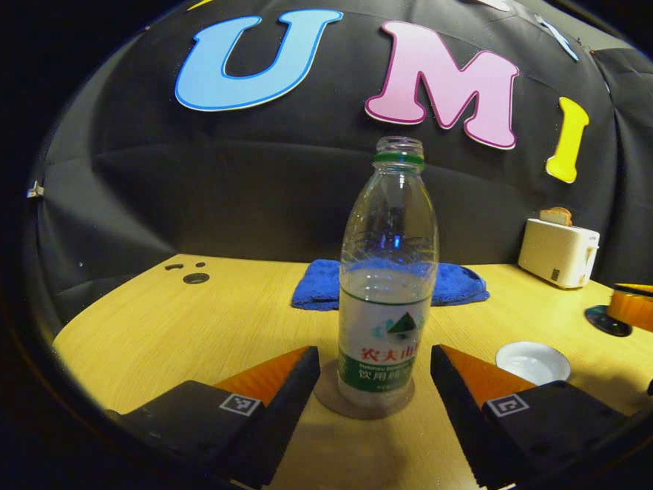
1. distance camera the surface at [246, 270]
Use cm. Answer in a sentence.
In this image, the depth of the surface at [246, 270] is roughly 46.4 cm.
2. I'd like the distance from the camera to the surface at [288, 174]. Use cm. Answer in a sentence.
Measured from the camera, the surface at [288, 174] is 42.3 cm away.
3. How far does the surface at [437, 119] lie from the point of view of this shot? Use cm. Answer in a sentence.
The z-distance from the camera to the surface at [437, 119] is 34.9 cm.
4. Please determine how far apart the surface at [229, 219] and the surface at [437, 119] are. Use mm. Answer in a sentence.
A string stretched from the surface at [229, 219] to the surface at [437, 119] would measure 467 mm.
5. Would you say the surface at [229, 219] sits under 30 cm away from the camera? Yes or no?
No
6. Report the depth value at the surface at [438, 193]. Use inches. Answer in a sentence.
Measured from the camera, the surface at [438, 193] is 17.1 in away.
